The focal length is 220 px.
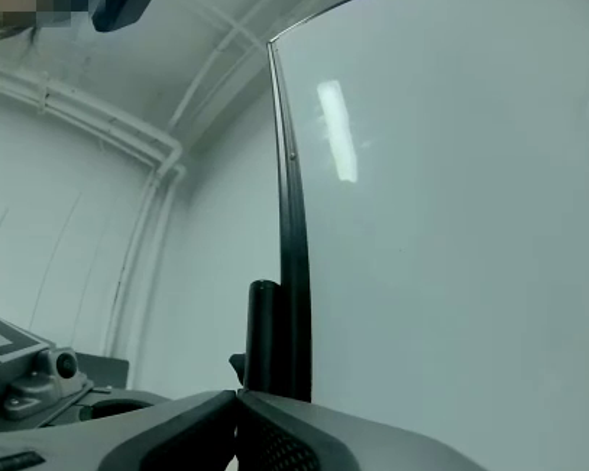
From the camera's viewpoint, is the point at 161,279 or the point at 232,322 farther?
the point at 161,279

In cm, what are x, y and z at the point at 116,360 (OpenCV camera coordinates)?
(-95.8, 67.1, 80.4)

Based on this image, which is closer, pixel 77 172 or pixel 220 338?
pixel 220 338

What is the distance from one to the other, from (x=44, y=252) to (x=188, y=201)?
119.4 centimetres

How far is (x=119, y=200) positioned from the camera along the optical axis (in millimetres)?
1272

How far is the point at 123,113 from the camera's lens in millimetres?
1207

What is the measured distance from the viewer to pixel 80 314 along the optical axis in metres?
0.809

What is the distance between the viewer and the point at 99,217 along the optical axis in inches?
43.82

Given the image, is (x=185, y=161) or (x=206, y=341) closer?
(x=206, y=341)

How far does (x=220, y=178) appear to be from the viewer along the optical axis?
5.168 feet

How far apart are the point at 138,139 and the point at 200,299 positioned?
4.374 ft

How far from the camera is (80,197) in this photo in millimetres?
1050

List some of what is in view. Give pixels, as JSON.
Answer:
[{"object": "whiteboard", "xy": [471, 230]}, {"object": "post", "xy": [264, 333]}]

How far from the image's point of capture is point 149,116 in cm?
168.8

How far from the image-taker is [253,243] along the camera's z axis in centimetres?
102.2

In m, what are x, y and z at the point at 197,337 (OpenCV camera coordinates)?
(-0.500, 0.537, 0.986)

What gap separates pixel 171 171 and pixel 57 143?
94.8cm

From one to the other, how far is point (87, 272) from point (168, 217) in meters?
0.754
